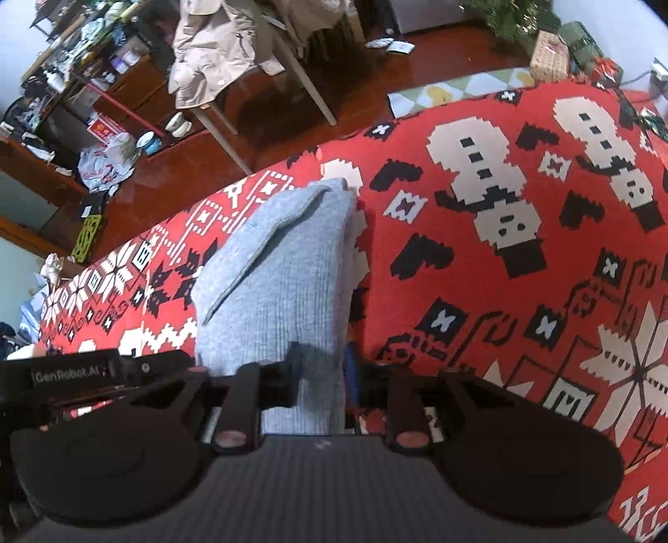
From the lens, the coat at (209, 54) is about 652 mm away.
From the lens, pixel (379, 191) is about 236 mm away.
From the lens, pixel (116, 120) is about 1404 mm away.
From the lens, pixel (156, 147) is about 1530 mm away.
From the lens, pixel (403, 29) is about 1016 mm away.
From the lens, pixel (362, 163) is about 252 mm away.
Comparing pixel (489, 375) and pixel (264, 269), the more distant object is pixel (264, 269).
